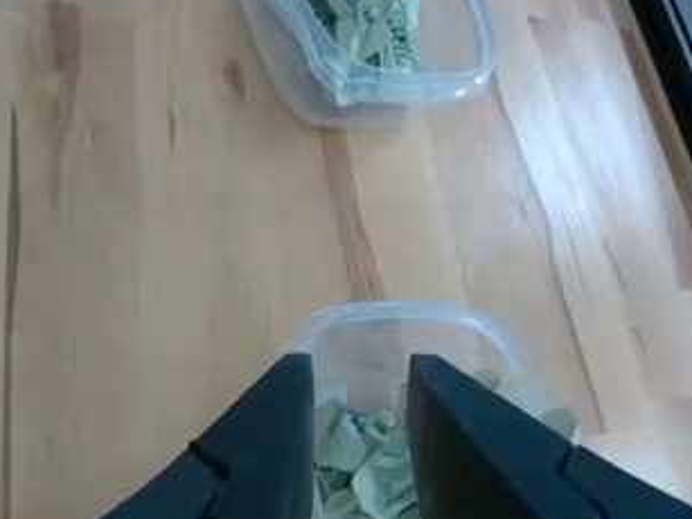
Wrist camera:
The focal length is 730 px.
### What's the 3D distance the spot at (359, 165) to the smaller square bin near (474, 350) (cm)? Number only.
10.9

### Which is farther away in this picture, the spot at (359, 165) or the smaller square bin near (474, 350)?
spot at (359, 165)

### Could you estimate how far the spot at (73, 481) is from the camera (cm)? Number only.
20.4

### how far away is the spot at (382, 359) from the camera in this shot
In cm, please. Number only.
23.1

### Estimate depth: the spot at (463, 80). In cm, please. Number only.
29.7

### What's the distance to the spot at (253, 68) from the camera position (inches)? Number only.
12.0

